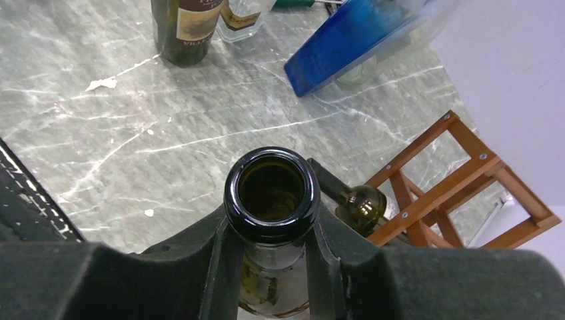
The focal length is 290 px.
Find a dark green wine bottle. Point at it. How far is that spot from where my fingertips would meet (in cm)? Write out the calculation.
Where the fingertips would meet: at (276, 195), depth ~ 14.9 cm
Dark green wine bottle: at (185, 18), depth ~ 28.8 cm
Forward = object depth - fingertip depth = 28.8 - 14.9 = 13.9 cm
Right of the fingertips ~ -9.7 cm
Down from the fingertips ~ -15.9 cm
Total distance = sqrt(forward**2 + right**2 + down**2) = sqrt(13.9**2 + (-9.7)**2 + (-15.9)**2) = 23.2 cm
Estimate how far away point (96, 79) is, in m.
0.37
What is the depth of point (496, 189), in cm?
65.4
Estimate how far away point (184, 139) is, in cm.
40.1
